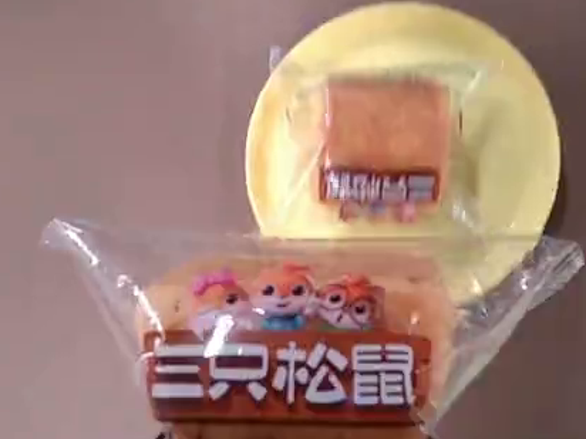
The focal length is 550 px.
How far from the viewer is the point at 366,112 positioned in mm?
249

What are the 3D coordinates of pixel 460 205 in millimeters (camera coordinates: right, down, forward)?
(102, -9, 332)

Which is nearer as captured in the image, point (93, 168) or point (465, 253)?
point (465, 253)

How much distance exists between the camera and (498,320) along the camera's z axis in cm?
32.1

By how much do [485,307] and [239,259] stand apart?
22.5cm

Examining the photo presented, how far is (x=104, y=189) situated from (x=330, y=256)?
0.273 m

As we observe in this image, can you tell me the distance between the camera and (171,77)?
0.369 m

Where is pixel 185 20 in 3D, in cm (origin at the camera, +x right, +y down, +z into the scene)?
(-7.0, -13.0, 37.0)

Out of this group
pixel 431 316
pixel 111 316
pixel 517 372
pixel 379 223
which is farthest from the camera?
pixel 111 316

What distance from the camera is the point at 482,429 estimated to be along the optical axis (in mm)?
327

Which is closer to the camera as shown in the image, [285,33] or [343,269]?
[343,269]

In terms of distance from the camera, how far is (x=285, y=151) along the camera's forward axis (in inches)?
13.64

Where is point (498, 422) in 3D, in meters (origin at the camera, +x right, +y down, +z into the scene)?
(0.126, 0.125, 0.326)

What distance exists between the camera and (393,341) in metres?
0.115

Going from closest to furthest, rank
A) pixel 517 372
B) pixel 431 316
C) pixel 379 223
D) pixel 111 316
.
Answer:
pixel 431 316 → pixel 379 223 → pixel 517 372 → pixel 111 316

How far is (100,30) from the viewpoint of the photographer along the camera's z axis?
1.241ft

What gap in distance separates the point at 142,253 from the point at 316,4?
19.6 cm

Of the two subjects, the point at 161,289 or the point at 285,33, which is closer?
the point at 161,289

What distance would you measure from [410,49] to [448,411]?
22.5cm

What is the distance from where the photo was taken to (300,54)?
340mm

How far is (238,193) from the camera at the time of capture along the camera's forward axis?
359 mm

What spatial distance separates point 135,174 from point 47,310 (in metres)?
0.107

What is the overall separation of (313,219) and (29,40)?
229 mm
